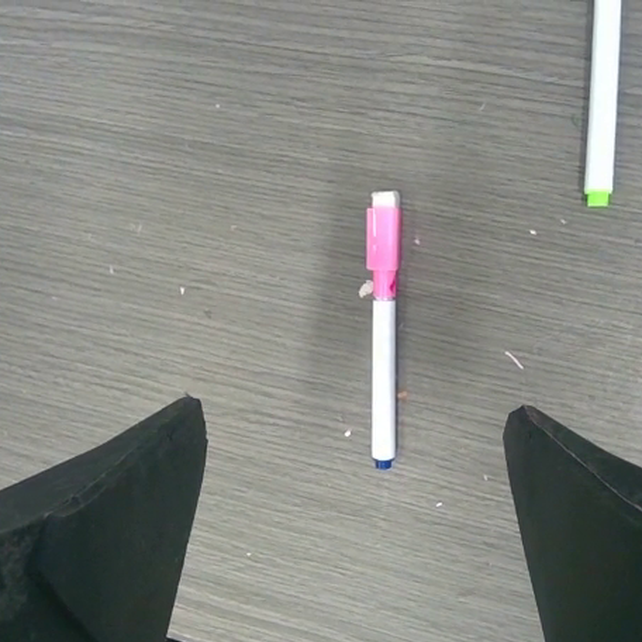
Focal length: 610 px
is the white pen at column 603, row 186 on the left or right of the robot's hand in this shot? right
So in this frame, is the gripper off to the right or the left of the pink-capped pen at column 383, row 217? left
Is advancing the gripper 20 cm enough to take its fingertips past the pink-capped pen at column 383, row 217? Yep.
